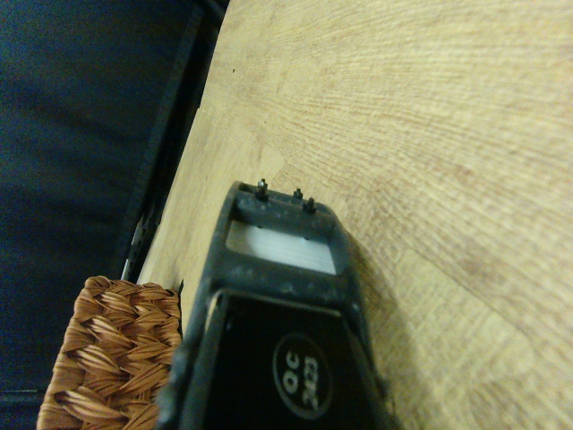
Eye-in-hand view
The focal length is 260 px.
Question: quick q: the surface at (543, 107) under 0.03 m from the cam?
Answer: no

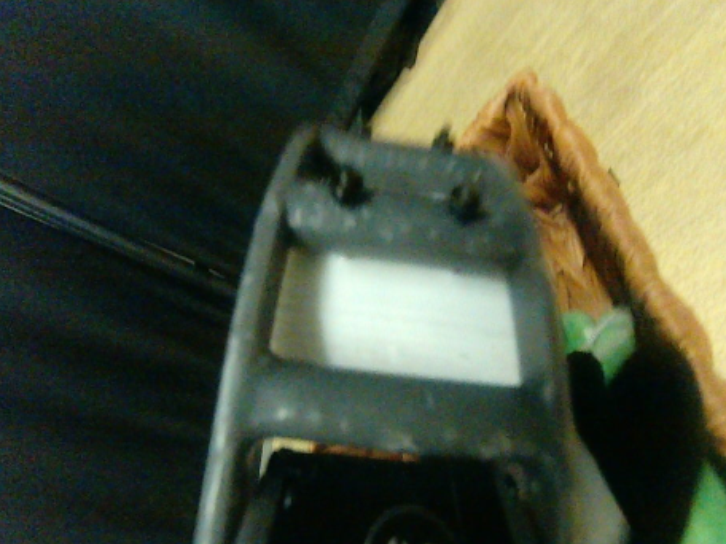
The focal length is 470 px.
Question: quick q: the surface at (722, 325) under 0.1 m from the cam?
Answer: no

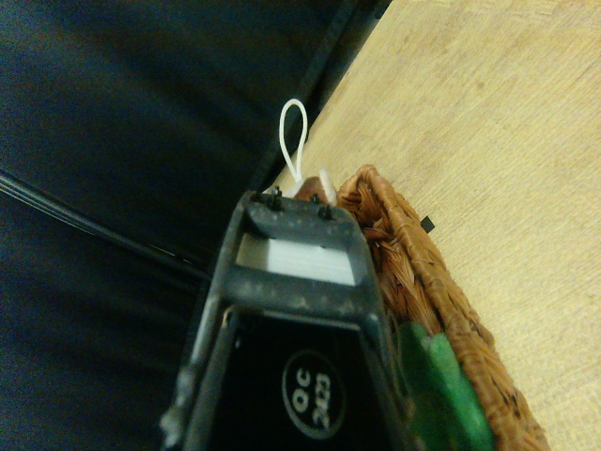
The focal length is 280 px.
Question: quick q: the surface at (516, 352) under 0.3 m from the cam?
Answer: yes

